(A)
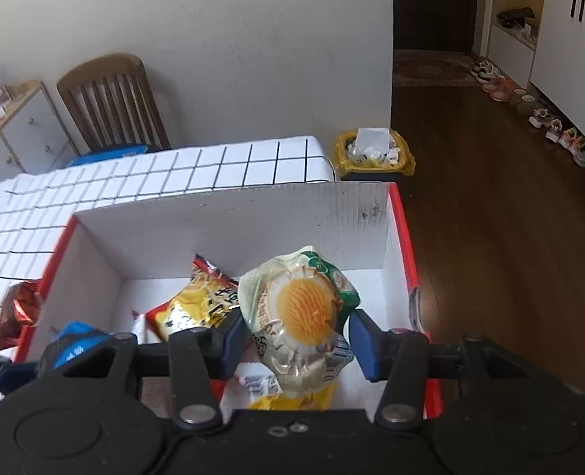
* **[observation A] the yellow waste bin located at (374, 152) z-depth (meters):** 1.090
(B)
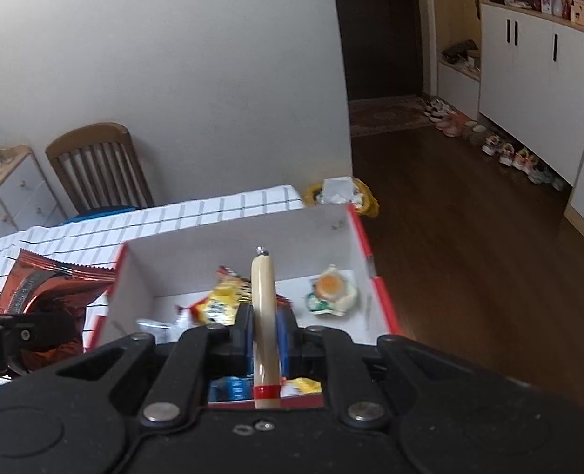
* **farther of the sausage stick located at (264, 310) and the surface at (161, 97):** surface at (161, 97)
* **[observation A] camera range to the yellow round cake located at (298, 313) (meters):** 0.123
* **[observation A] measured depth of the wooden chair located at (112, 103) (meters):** 1.039
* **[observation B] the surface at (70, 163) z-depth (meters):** 1.165
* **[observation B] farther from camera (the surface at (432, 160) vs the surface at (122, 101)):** surface at (432, 160)
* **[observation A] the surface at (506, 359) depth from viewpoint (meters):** 0.073
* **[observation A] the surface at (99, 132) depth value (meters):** 1.134
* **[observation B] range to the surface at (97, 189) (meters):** 1.246
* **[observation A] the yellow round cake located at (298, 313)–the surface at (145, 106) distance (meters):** 1.121
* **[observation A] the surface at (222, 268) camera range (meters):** 0.315
